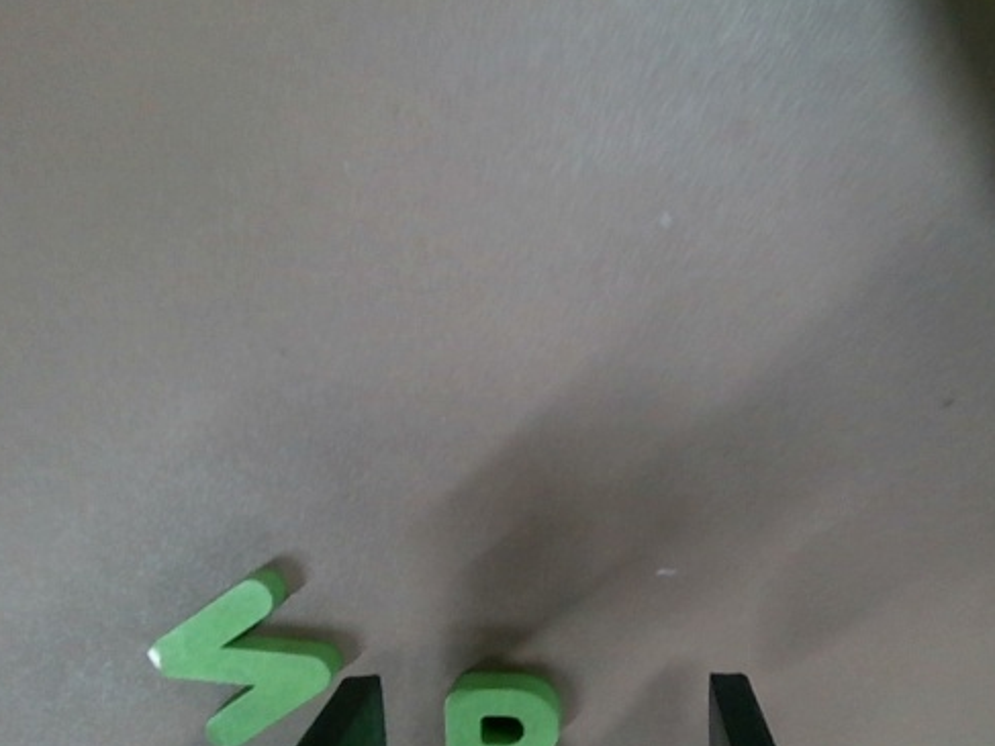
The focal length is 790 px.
If the end effector should aim straight at the green letter seen at column 503, row 716, what in-plane move is needed? Roughly is fine.
Answer:
Aiming the tool tip at the green letter seen at column 503, row 716 without moving forward requires 10 millimeters to the left and 6 millimeters down.
